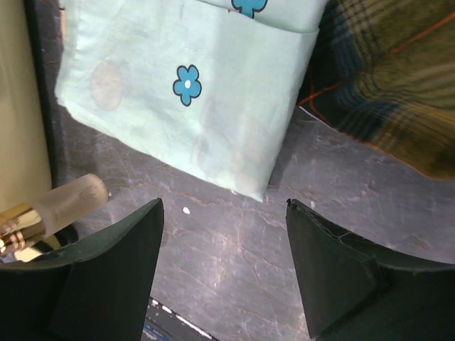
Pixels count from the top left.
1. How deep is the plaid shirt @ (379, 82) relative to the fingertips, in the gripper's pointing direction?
1.0 centimeters
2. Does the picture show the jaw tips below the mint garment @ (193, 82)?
yes
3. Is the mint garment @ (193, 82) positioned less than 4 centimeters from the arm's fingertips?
no
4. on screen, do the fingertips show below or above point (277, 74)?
below
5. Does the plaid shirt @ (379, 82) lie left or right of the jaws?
right
